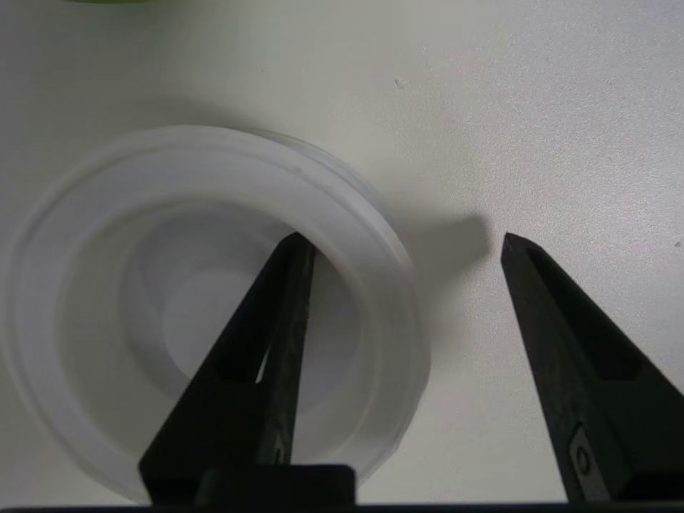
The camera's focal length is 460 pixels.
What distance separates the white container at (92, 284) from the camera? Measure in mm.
121 mm
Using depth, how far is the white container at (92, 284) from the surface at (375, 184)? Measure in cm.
7.9 cm
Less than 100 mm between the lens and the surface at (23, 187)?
no
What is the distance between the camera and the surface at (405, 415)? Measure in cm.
11.8 cm
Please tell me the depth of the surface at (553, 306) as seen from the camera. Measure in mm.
87 mm
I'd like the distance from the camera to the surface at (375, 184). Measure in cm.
13.0 cm
